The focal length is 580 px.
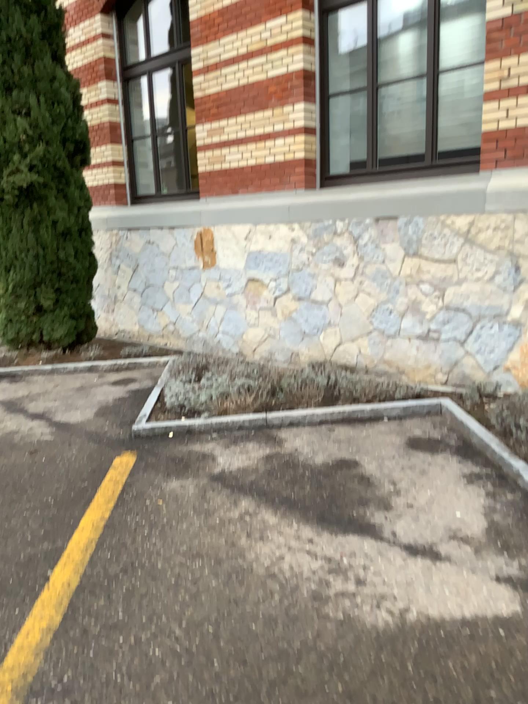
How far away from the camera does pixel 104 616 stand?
90.7 inches

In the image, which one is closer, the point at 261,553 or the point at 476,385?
the point at 261,553

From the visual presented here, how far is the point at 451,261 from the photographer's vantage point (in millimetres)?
4582

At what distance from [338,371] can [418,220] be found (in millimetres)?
1391

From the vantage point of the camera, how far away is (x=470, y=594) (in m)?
2.28

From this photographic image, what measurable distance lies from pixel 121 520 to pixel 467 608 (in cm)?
176

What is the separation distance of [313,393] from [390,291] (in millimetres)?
1131

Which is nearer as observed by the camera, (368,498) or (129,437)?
(368,498)

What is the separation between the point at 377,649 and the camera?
79.6 inches

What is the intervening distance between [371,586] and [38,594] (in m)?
1.38

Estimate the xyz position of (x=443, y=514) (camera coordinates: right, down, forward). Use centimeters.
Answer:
(90, 85, 291)

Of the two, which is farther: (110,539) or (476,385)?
(476,385)

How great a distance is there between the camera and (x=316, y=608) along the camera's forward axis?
2246 mm

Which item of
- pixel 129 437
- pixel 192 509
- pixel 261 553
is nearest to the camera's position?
pixel 261 553

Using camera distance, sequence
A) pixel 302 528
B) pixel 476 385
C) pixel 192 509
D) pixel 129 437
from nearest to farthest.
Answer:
1. pixel 302 528
2. pixel 192 509
3. pixel 129 437
4. pixel 476 385

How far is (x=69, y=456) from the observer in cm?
404

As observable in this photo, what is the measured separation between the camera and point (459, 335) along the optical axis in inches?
183

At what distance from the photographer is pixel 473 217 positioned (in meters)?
4.43

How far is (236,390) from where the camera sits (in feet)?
15.4

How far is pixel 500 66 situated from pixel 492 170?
0.73 m

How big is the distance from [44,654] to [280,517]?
125 cm

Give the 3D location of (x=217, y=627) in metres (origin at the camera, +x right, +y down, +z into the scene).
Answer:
(-0.17, 1.06, 2.19)

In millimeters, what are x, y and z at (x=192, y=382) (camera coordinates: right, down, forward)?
(-583, 315, 4828)
